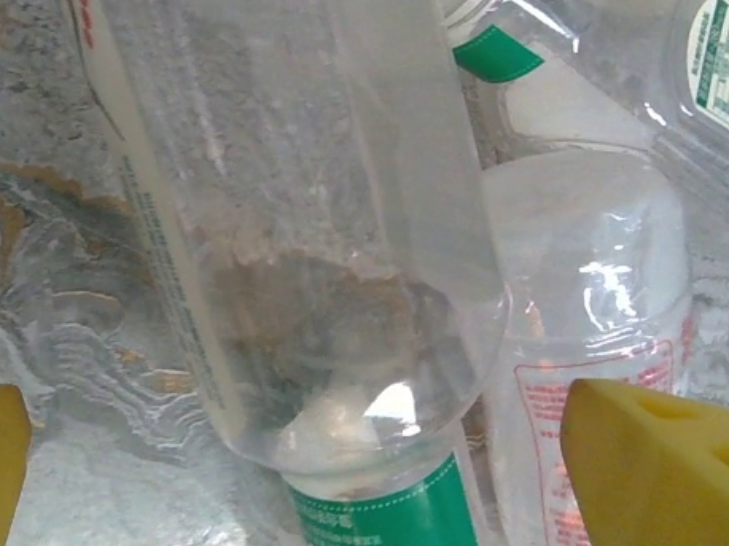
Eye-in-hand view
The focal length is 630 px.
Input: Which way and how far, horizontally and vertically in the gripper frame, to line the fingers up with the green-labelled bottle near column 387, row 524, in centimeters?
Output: 1.8 cm right / 3.8 cm down
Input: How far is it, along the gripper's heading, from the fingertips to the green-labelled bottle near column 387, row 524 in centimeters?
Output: 1.0 cm
